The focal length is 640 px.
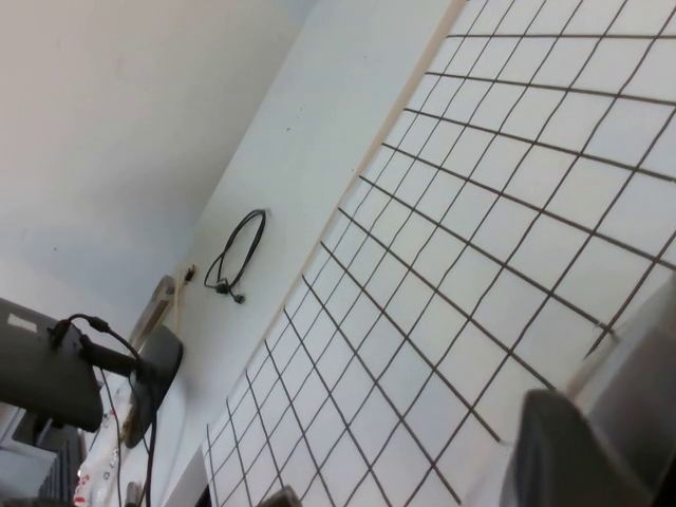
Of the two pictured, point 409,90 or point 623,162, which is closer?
point 623,162

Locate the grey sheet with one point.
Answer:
(643, 358)

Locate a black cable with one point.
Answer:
(239, 255)

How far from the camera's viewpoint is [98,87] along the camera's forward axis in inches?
47.00

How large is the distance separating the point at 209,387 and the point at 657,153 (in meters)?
0.557

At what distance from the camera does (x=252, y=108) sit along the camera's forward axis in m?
1.290

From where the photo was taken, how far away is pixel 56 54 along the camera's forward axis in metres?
1.154

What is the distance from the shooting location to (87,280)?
1.326 metres

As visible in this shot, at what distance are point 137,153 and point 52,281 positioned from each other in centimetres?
31.5

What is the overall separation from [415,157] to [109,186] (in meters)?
0.873

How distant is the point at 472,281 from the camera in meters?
0.419

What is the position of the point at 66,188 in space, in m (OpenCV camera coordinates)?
(-0.520, -0.153, 1.245)

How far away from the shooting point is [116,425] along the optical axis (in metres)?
0.970

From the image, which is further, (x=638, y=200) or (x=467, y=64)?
(x=467, y=64)

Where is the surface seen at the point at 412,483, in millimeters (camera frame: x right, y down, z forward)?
(46, 128, 382)

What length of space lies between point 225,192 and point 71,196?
0.349m

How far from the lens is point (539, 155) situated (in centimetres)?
41.9

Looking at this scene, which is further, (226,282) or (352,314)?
(226,282)

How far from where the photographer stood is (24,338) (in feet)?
2.713
